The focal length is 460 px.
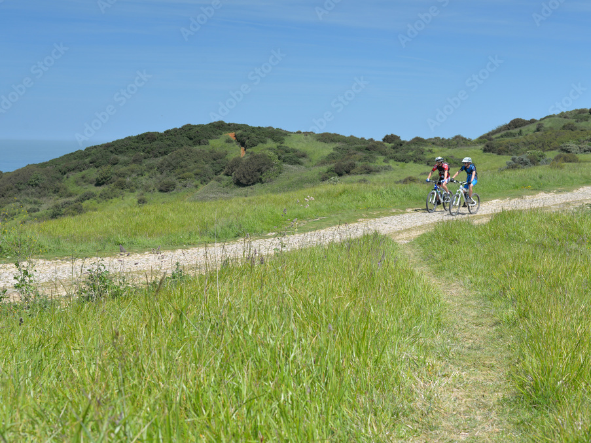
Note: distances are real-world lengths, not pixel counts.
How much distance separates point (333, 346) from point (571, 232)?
831cm

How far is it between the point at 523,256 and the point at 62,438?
6920 mm

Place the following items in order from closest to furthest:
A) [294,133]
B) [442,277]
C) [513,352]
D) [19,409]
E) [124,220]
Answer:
[19,409] < [513,352] < [442,277] < [124,220] < [294,133]

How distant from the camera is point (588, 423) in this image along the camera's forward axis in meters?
2.80

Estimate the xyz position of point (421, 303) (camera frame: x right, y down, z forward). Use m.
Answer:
(1.42, 0.93, 5.27)

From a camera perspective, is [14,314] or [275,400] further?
[14,314]

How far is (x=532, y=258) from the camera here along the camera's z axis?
7097 mm

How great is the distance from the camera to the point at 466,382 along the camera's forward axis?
3821 millimetres

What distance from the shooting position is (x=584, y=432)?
2727mm

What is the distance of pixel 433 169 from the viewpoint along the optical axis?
54.8 feet

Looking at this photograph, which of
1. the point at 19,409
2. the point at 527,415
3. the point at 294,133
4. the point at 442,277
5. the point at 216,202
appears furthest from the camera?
the point at 294,133

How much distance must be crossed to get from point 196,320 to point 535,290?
167 inches

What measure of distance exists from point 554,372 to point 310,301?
2011 millimetres

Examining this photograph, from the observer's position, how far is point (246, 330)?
360cm

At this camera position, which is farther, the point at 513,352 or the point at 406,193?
the point at 406,193

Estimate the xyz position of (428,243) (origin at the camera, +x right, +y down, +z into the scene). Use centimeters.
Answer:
(291, 49, 1021)

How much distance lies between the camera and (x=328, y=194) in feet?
65.6

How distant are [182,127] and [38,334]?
55950 mm

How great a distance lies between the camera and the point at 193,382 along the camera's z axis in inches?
111

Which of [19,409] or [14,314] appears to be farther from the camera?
[14,314]

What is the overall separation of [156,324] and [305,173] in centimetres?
3319

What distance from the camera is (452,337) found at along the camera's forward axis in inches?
188

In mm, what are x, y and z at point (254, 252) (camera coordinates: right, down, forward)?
(-496, 375, 5643)
